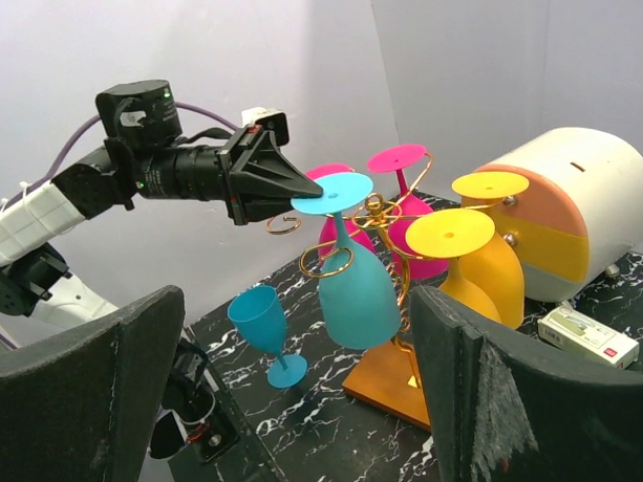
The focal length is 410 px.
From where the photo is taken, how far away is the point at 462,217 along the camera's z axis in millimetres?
370

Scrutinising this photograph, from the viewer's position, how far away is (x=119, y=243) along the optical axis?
840 millimetres

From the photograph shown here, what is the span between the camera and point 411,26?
928mm

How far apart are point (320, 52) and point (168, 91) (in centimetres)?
64.2

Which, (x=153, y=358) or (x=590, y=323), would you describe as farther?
(x=590, y=323)

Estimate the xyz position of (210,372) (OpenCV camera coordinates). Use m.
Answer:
(-0.214, 0.254, 0.788)

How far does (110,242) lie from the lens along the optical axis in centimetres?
83.0

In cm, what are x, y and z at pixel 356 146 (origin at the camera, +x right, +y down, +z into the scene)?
(9.0, -24.6, 107.6)

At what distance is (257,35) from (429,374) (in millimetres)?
888

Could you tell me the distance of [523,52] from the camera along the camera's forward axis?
0.761 meters

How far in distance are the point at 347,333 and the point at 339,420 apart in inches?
10.79

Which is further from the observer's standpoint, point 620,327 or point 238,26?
point 238,26

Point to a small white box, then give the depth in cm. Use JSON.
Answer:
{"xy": [590, 337], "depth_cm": 57.5}

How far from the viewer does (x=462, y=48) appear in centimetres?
85.8

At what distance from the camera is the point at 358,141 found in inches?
42.38

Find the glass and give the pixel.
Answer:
(355, 289)

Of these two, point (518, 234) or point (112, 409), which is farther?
point (518, 234)

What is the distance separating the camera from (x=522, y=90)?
2.620 ft

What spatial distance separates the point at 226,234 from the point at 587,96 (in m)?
0.762
